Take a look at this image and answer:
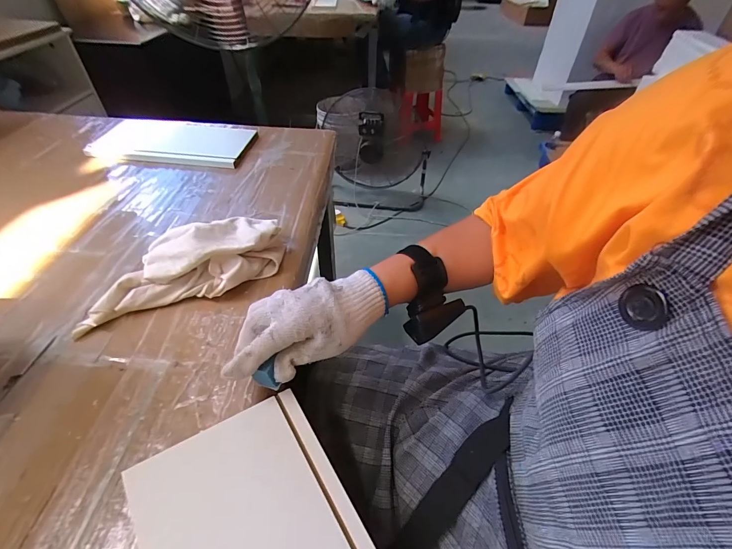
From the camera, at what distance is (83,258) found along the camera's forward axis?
477 mm

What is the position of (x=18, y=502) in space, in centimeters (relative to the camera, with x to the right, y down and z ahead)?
(-28.0, 18.3, 27.4)

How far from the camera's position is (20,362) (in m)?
0.359

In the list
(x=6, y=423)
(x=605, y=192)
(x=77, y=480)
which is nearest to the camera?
(x=605, y=192)

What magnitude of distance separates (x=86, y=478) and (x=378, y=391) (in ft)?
0.976

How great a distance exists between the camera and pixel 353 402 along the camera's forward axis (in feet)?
1.440

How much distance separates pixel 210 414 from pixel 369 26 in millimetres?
2560

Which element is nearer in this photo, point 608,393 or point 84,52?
point 608,393

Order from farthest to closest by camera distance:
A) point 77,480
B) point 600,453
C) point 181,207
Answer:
point 181,207 > point 77,480 > point 600,453

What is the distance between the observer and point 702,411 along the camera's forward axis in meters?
0.150

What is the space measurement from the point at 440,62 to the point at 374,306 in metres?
2.704

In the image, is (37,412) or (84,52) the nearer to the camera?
(37,412)

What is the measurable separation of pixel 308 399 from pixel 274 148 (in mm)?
523

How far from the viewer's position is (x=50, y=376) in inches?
13.75

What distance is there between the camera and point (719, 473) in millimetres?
138

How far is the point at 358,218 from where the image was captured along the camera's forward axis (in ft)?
6.586

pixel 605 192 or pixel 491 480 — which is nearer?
pixel 605 192

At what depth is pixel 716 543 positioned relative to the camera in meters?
0.133

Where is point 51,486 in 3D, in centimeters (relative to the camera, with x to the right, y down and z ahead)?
(-26.2, 17.6, 28.4)

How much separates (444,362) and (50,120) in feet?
3.377

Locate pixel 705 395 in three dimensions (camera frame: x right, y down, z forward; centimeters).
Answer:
(15.0, 5.4, 15.1)

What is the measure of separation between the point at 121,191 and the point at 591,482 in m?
0.745

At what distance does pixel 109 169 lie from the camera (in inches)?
25.91
